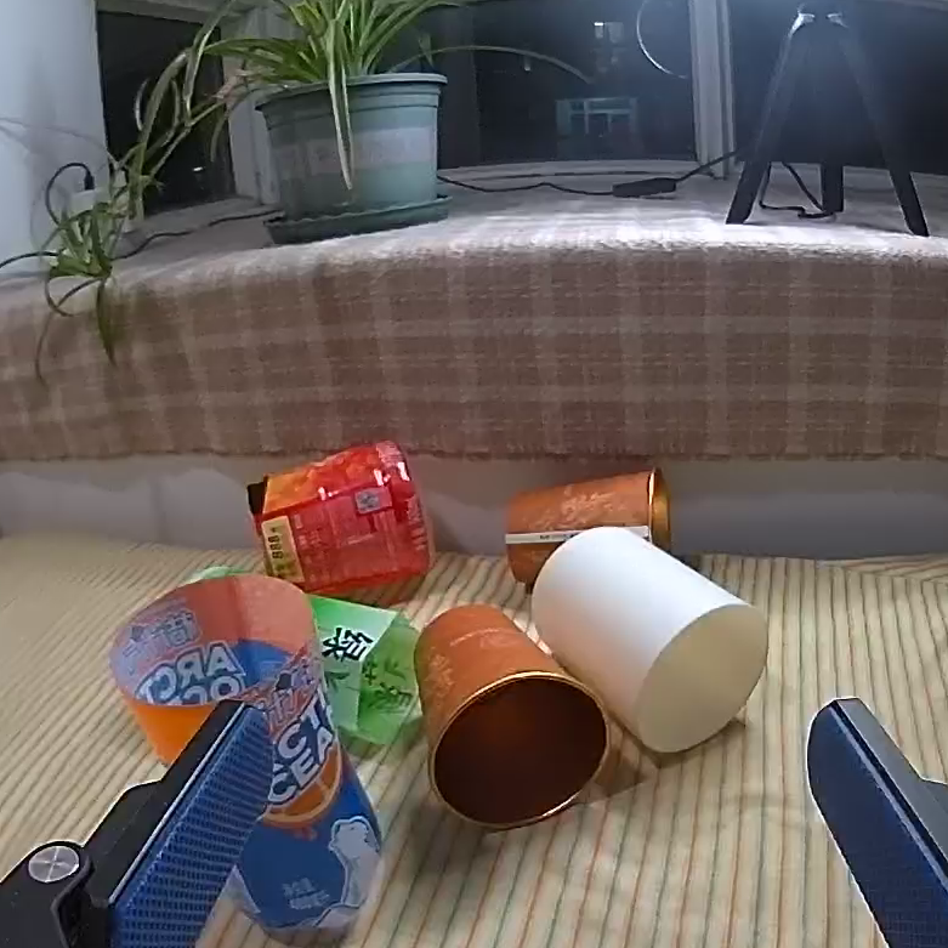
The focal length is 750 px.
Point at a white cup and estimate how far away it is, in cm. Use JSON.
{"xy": [665, 646], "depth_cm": 27.7}
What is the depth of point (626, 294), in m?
0.396
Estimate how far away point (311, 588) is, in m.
0.392
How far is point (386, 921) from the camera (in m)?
0.240
